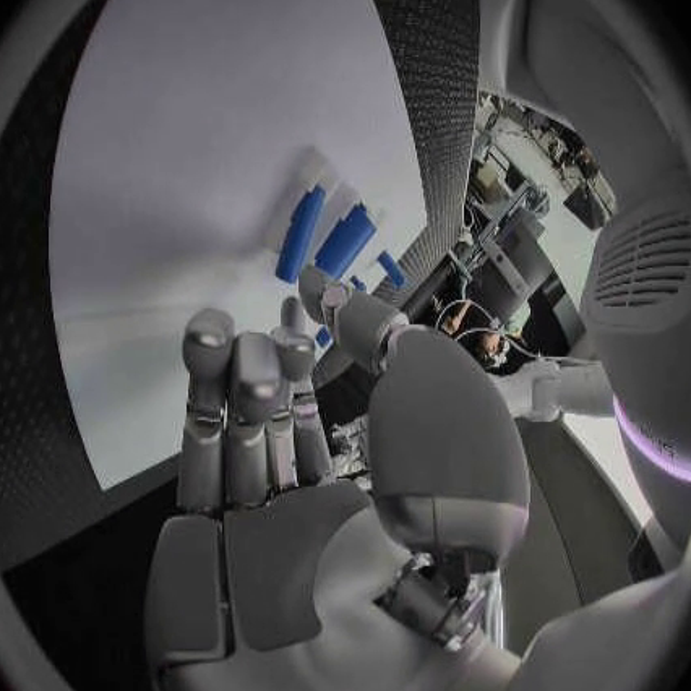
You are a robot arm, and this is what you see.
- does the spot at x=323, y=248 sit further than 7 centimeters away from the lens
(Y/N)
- Y
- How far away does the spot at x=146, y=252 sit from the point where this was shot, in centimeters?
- Roughly 7.3 centimeters from the viewpoint.
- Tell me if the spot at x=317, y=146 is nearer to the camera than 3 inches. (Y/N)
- N
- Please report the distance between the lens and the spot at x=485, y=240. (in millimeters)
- Roughly 1023 millimeters from the viewpoint.
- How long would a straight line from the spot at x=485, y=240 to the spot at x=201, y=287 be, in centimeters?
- Just about 133.3 centimeters.
